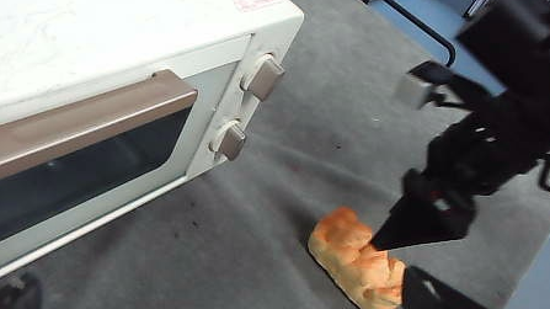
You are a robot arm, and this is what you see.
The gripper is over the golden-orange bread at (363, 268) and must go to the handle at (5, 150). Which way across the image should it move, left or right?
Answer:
left
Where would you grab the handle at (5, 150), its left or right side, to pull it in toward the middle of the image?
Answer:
right
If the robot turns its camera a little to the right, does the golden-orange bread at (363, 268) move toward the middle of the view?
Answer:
yes
